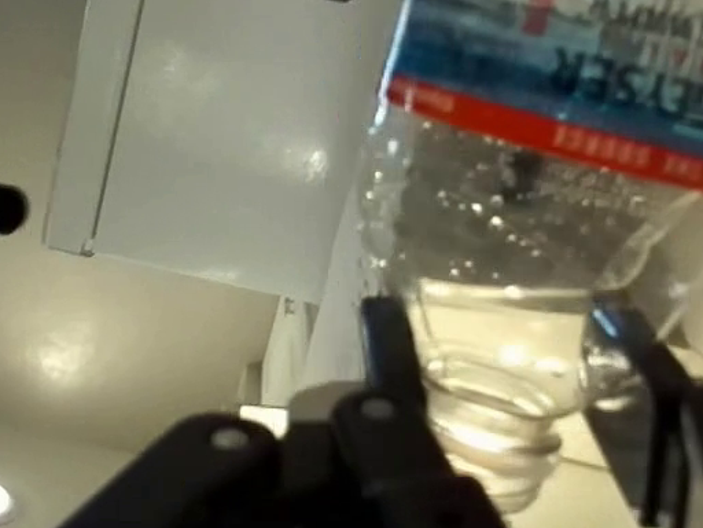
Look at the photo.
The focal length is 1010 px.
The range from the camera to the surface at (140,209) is 70 in.
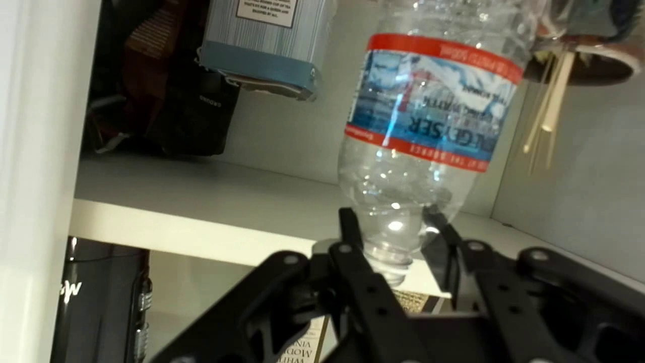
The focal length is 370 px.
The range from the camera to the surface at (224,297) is 4 in.
